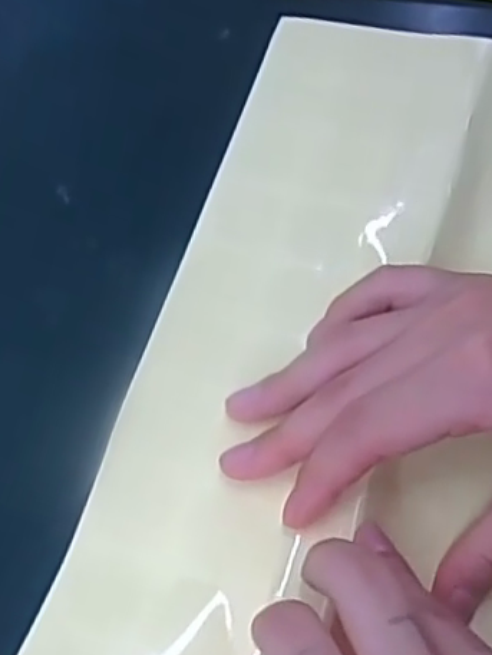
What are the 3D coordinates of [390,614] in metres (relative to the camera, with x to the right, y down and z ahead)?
(0.032, 0.063, 0.186)

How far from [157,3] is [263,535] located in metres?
0.221

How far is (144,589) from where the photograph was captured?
0.251 meters

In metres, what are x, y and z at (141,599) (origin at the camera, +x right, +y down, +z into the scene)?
(-0.031, 0.080, 0.249)

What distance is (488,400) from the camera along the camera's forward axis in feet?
0.694

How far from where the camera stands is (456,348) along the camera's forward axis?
217 millimetres

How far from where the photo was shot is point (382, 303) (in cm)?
26.1

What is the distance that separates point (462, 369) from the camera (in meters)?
0.213

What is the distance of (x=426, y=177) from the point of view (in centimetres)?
29.6

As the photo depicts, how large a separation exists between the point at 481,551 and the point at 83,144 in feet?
0.781

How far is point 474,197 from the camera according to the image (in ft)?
0.949

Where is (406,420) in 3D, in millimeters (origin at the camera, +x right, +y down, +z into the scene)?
(43, 24, 221)

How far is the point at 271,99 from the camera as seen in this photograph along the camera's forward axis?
31.7cm

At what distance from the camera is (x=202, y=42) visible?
337 millimetres
